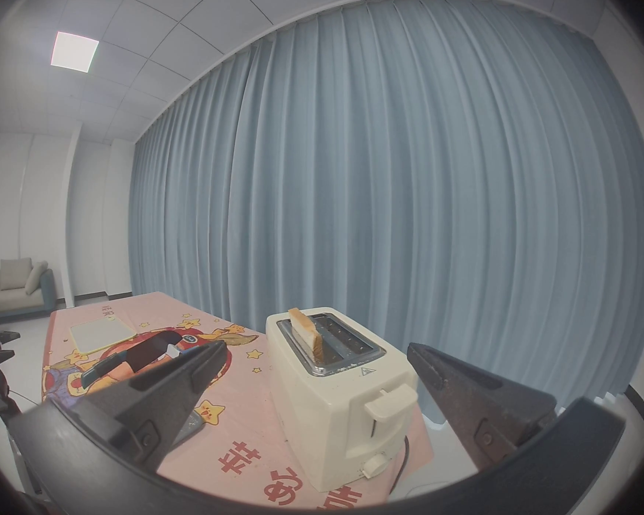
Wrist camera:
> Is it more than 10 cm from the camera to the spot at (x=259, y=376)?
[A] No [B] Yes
B
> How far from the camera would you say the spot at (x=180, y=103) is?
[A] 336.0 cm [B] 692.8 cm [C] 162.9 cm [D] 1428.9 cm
C
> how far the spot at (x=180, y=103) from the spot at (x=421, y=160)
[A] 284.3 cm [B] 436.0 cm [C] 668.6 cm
A
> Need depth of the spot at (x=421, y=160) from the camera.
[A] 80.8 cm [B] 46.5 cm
A
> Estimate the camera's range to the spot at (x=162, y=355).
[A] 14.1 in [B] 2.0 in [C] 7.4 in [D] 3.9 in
A
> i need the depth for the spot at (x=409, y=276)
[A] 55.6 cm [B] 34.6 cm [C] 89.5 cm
C
